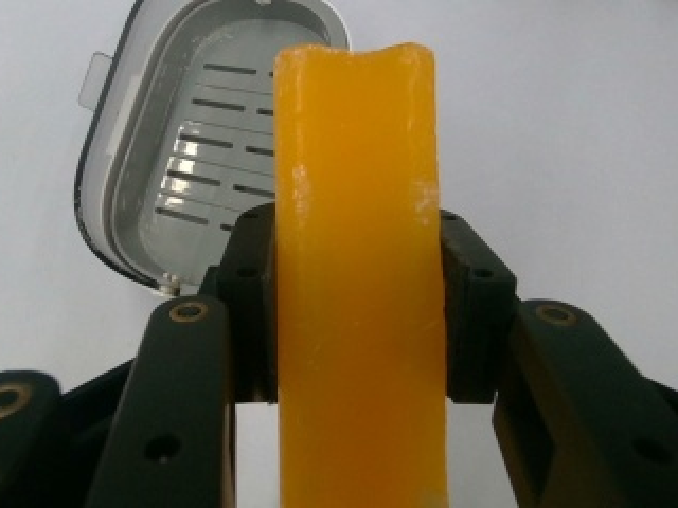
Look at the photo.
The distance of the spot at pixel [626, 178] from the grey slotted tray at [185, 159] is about 8.1 inches.
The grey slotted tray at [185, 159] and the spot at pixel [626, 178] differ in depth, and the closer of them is the grey slotted tray at [185, 159].
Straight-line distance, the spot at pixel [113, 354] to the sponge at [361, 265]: 6.6 inches.
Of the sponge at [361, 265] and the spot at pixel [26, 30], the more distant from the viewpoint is the spot at pixel [26, 30].
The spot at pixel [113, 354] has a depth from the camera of 8.2 inches.
